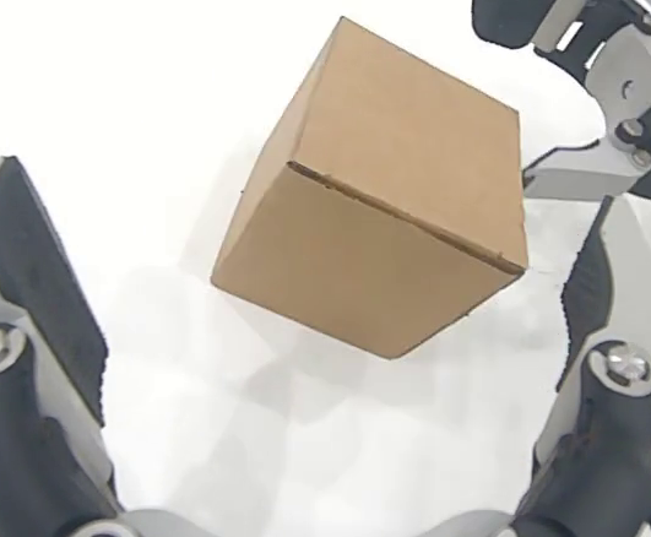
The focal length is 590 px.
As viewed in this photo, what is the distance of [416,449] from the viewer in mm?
233

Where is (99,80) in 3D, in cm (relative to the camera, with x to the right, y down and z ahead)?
(-10.0, -8.2, 24.7)

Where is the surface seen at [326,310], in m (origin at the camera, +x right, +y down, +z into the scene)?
(0.001, 0.015, 0.223)

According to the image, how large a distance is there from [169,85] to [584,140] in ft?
0.922

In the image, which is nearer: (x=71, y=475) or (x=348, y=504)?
(x=71, y=475)

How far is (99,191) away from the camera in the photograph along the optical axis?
224mm

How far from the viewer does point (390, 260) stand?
0.188 m

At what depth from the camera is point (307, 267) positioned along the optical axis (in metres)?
0.203

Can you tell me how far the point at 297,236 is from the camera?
0.621ft

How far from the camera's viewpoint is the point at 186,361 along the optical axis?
8.27 inches

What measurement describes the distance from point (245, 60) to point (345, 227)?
153mm

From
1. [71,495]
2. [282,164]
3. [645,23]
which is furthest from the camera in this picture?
[645,23]

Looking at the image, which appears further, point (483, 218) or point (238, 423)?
point (238, 423)

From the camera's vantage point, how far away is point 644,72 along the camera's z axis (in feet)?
0.794

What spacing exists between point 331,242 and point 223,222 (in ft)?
0.234

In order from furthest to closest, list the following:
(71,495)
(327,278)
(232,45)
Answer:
(232,45) > (327,278) > (71,495)

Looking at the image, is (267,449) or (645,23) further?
(645,23)

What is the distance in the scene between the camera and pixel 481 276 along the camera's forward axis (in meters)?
0.184

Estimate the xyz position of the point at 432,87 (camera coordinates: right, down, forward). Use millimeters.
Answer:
(38, -64, 204)

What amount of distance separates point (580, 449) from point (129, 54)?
0.252m

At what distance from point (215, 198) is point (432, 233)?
0.353 ft

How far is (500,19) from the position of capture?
0.280 meters

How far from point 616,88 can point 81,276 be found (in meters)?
0.240
